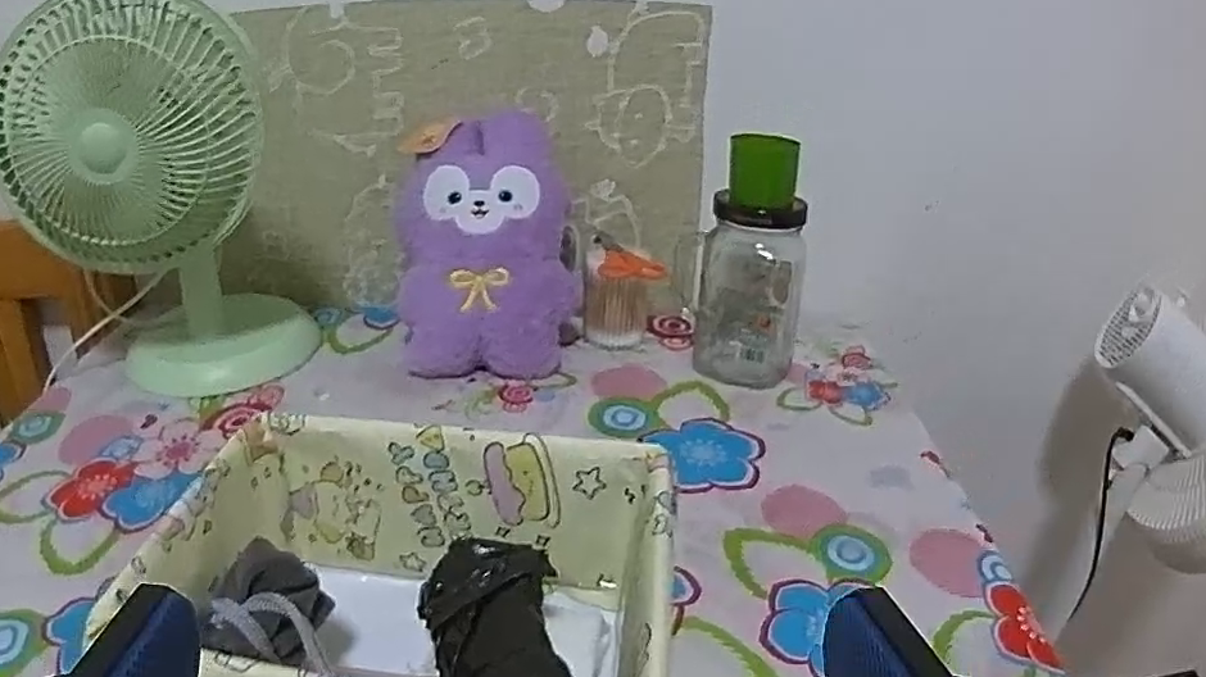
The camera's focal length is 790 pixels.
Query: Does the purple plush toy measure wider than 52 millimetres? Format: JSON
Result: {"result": true}
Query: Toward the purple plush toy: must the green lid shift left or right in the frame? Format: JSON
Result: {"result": "left"}
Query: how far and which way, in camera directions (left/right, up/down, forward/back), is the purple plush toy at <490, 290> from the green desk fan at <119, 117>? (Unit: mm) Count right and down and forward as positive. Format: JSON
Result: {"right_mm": 236, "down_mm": 103, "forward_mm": 139}
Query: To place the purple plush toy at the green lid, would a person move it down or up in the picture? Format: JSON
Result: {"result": "up"}
